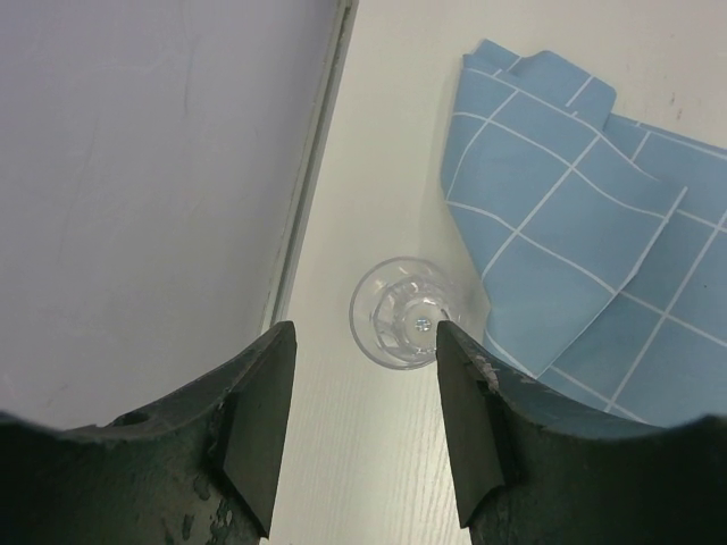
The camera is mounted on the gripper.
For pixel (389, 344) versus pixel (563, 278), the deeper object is pixel (389, 344).
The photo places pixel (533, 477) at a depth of 0.06 m.
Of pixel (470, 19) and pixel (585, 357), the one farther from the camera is pixel (470, 19).
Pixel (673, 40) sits 0.40 m from the camera.
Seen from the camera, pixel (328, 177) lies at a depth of 0.48 m.
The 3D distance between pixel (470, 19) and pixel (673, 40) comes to 0.19 m.
